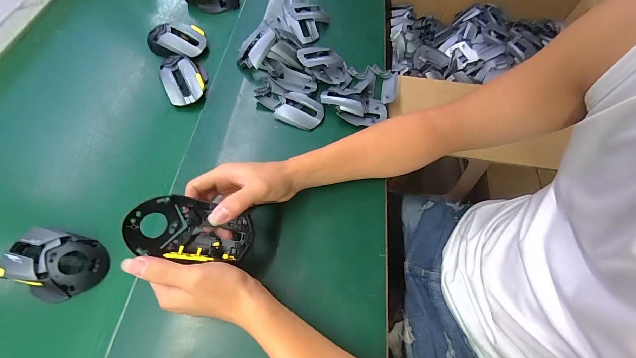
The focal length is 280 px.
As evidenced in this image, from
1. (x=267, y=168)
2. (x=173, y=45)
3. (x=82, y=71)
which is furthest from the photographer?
(x=82, y=71)

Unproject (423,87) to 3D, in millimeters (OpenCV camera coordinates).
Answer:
(203, -177, 543)

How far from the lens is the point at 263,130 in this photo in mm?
445

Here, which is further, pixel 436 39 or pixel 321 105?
pixel 436 39

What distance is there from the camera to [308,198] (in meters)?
0.376

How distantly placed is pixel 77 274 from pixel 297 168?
0.279m

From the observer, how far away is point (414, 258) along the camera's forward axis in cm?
49.9

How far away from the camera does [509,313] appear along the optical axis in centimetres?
34.5

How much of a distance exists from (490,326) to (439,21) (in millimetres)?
727

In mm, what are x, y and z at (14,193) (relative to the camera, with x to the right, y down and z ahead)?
(-988, 46, 918)

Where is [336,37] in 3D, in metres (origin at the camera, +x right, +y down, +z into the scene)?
(0.039, -0.291, 0.578)

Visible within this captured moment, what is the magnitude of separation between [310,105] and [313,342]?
33.6cm

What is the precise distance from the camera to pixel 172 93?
1.472 feet

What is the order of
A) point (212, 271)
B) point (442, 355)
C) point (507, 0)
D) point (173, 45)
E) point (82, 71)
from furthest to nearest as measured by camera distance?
1. point (82, 71)
2. point (507, 0)
3. point (173, 45)
4. point (442, 355)
5. point (212, 271)

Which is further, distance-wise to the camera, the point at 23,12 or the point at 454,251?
the point at 23,12

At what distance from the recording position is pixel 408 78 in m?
0.549

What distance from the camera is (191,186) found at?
12.42 inches

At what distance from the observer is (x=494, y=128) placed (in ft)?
1.059

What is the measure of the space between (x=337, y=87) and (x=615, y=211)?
369mm

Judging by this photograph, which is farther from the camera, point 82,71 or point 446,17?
point 82,71

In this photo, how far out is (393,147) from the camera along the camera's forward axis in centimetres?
37.0

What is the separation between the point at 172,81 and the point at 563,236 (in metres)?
0.558

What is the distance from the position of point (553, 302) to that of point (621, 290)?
0.311ft
